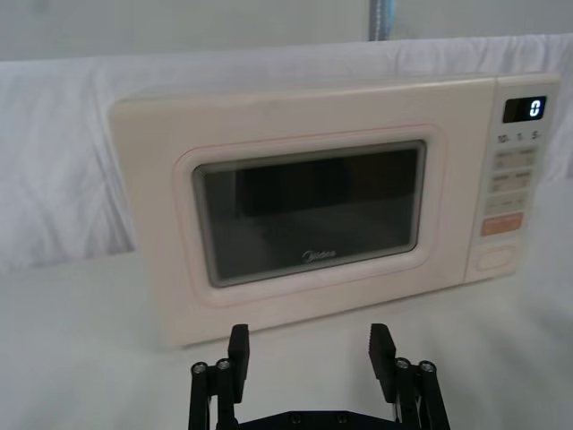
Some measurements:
**Estimate the distance from the camera to the microwave door at (304, 216). (in centimetres) Just the number.**
34.7

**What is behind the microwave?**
White cloth and a grey wall

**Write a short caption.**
A pale Midea microwave with its door closed sits on a white surface in front of a robot gripper.

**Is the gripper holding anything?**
No, its jaws are open with nothing between them.

